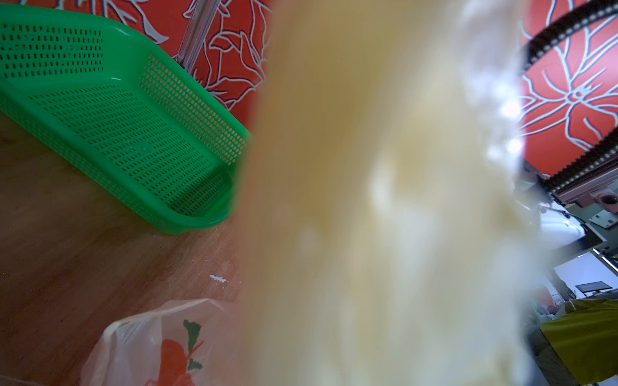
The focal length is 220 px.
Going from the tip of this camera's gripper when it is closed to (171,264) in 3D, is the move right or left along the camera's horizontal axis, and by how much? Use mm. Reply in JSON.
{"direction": "left", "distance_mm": 213}

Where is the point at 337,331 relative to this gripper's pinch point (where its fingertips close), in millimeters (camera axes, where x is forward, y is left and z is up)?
(6, -11, -13)

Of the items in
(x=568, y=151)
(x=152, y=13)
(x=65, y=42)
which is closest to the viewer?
(x=65, y=42)

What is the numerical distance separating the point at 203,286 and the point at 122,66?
0.431m

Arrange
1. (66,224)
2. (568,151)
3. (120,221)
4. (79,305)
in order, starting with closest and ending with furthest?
1. (79,305)
2. (66,224)
3. (120,221)
4. (568,151)

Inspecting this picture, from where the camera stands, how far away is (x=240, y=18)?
58.6cm

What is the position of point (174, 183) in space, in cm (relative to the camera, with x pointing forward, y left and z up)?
(39.8, 25.4, 0.6)

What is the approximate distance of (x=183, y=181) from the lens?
0.411 m

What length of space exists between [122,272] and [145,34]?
0.501m

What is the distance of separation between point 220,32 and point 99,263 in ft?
1.977

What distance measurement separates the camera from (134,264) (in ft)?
0.970

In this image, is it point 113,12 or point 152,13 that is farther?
point 152,13

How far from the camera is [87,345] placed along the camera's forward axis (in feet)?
0.758

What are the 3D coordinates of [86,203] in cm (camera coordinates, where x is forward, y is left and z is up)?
(29.8, 31.2, -2.2)

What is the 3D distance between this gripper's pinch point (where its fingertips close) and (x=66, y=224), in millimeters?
357

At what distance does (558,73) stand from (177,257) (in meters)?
0.860

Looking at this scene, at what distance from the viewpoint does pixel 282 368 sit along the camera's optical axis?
2.38 inches

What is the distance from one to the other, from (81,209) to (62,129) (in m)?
0.105

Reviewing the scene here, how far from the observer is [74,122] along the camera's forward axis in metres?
0.340

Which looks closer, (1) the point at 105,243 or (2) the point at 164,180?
(1) the point at 105,243

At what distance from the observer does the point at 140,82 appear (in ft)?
1.475

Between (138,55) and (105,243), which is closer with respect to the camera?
(105,243)

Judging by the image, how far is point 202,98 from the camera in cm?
45.2

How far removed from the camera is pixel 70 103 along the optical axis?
13.87 inches

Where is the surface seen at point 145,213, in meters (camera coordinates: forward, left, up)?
(0.313, 0.243, -0.037)

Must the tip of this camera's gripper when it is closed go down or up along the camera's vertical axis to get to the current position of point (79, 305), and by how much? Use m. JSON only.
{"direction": "down", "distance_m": 0.075}
